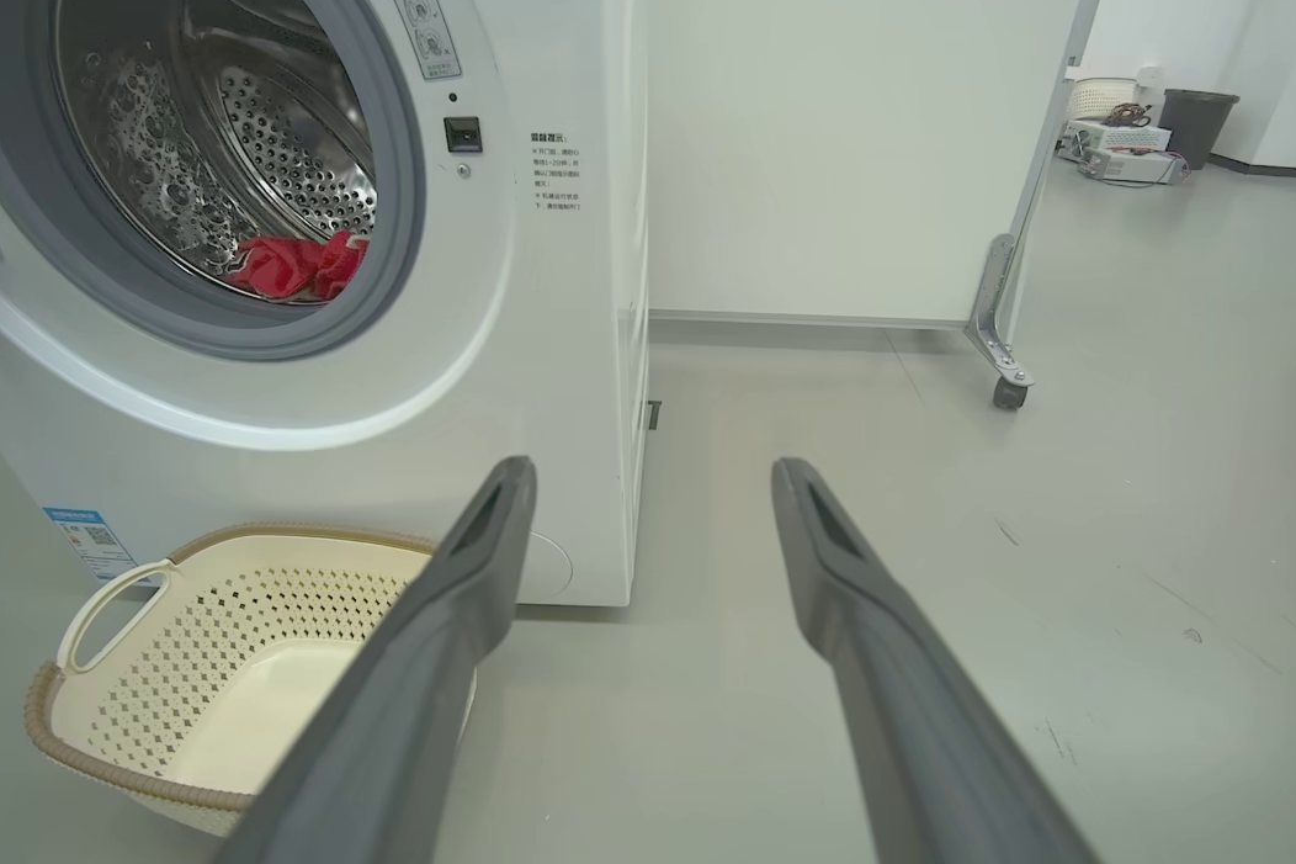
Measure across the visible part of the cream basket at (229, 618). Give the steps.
Actual span ~ 21.4 cm
Endpoints: (108, 784), (299, 525)
Apparent span = sqrt((299 - 108)**2 + (784 - 525)**2) = 322 px
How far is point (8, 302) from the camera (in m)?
0.43
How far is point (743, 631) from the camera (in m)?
0.58
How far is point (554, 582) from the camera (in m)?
0.55
